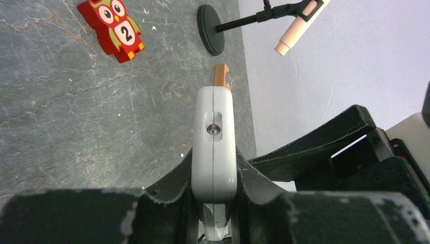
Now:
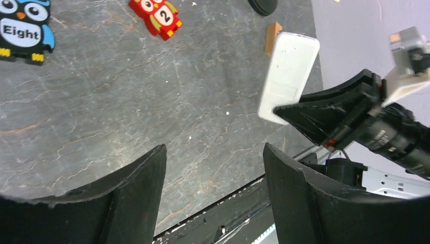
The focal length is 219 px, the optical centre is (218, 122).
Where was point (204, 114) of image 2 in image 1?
[159, 157]
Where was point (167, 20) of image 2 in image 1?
[128, 38]
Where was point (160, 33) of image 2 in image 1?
[117, 53]
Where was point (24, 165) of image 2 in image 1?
out of view
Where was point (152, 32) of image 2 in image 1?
[107, 50]
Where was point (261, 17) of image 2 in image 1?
[211, 56]
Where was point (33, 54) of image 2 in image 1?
out of view
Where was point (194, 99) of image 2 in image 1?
[149, 139]
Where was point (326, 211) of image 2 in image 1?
on the gripper
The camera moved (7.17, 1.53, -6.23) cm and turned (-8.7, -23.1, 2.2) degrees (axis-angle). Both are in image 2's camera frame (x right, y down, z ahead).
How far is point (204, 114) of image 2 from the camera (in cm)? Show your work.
In image 1: (159, 157)
Lens distortion: small
Without the rotation = (159, 157) rotated by (8.7, 23.1, -2.2) degrees = (250, 123)
Parallax in x = 250 - 204 = 46 px
Pixels from centre = 250 - 218 = 32 px
Depth = (focal length * move right - pixels from centre * move ahead) / parallax = (219 * 7.17 - 32 * (-6.23)) / 46 = (1570.23 - (-199.36)) / 46 = 1769.59 / 46 = 38.5 cm
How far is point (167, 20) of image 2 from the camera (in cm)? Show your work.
In image 1: (128, 38)
Lens distortion: small
Without the rotation = (128, 38) rotated by (8.7, 23.1, -2.2) degrees = (215, 8)
Parallax in x = 215 - 167 = 48 px
Pixels from centre = 215 - 218 = -3 px
Depth = (focal length * move right - pixels from centre * move ahead) / parallax = (219 * 7.17 - (-3) * (-6.23)) / 48 = (1570.23 - 18.69) / 48 = 1551.54 / 48 = 32.3 cm
